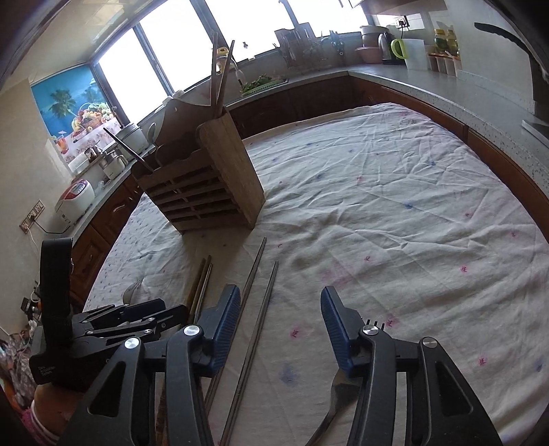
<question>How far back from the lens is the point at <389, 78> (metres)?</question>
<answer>~0.480 m</answer>
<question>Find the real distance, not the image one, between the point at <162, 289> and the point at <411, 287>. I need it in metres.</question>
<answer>~0.286 m</answer>
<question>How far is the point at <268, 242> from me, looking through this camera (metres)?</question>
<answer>~0.237 m</answer>
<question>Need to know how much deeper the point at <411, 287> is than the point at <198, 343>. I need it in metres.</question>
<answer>~0.074 m</answer>
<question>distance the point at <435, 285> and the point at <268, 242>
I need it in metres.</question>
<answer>~0.176 m</answer>
